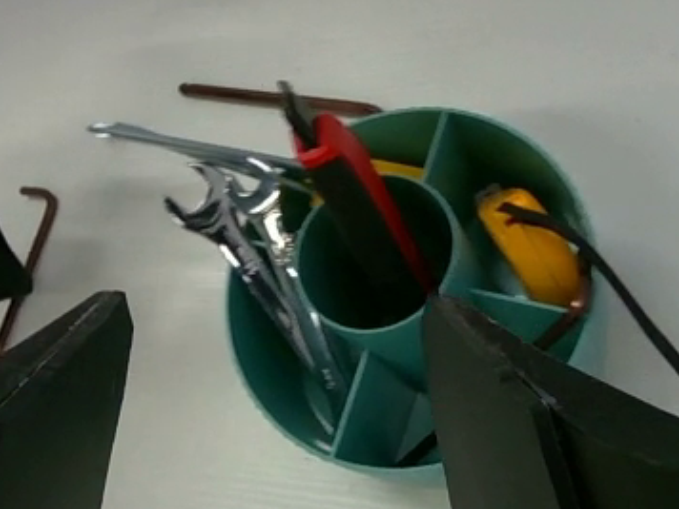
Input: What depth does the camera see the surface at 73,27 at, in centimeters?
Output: approximately 57.3 cm
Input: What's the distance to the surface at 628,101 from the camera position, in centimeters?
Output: approximately 38.5 cm
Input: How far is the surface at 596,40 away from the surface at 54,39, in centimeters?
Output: approximately 40.8 cm
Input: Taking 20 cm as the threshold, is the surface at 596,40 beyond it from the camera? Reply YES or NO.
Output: YES
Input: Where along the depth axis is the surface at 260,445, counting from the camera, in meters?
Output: approximately 0.389 m
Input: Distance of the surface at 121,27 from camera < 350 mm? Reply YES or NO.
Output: NO
